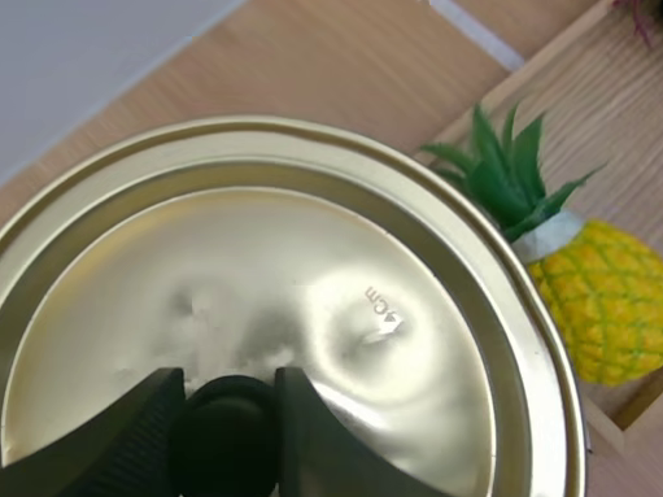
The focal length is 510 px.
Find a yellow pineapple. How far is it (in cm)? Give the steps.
Position in the image: (616, 300)
Opposite edges: (477, 106), (659, 367)
Size in the image = √((659 - 477)² + (367 - 106)²) = 318 px
Actual size ≈ 12.2 cm
Depth = focal length × actual size / size in the image = 510 × 12.2 / 318 = 19.6 cm
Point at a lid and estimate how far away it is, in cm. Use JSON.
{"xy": [251, 245], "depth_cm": 14.6}
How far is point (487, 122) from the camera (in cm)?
20.5
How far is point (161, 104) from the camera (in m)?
0.291
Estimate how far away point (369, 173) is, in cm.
13.8
